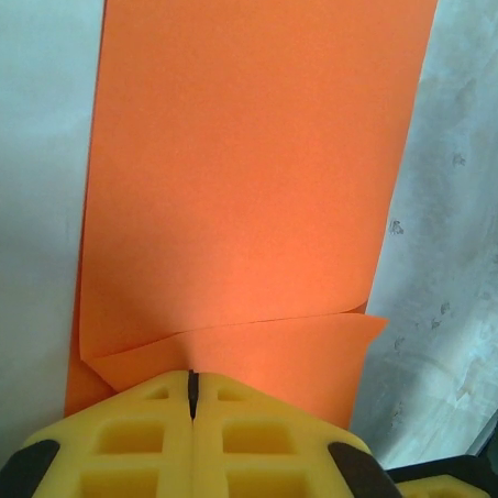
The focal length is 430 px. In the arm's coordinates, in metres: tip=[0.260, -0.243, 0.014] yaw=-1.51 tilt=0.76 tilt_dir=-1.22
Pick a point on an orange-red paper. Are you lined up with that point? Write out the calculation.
Orange-red paper: pixel (256, 90)
Going straight down, the gripper lands at: (183, 389)
Error right in the picture ≈ 0.018 m
Error up in the picture ≈ 0.064 m
Picture right, in the arm's axes = (cos(yaw), sin(yaw)) = (cos(-1.51), sin(-1.51)) = (0.061, -0.998)
Picture up, in the arm's axes = (-sin(yaw), cos(yaw)) = (0.998, 0.061)
Move = error right × picture right + error up × picture up = 0.018 × (0.061, -0.998) + 0.064 × (0.998, 0.061) = (0.065, -0.014) m
Goal = tip + move = (0.260, -0.243) + (0.065, -0.014) = (0.325, -0.257) m
Distance to move = √(0.065² + (-0.014)²) = 0.066 m
Lined up (within 0.02 m)? 0.066 ≥ 0.02, so no
